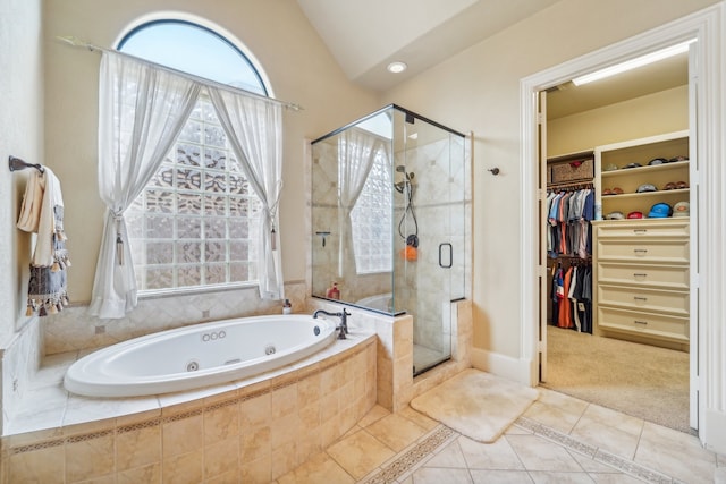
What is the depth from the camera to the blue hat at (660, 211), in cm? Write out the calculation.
Edges: (649, 210), (672, 210)
Real size across the line of sight ≈ 24.9 cm
Size in the image = 672 − 649 = 23 px
Focal length ≈ 300 px
Distance from the camera = focal length × real size / size in the image = 300 × 24.9 / 23 = 324.8 cm
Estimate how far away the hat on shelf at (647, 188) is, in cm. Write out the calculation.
Edges: (636, 190), (657, 188)
Real size across the line of sight ≈ 23.3 cm
Size in the image = √((657 − 636)² + (190 − 188)²) = 21 px
Distance from the camera = focal length × real size / size in the image = 300 × 23.3 / 21 = 332.9 cm
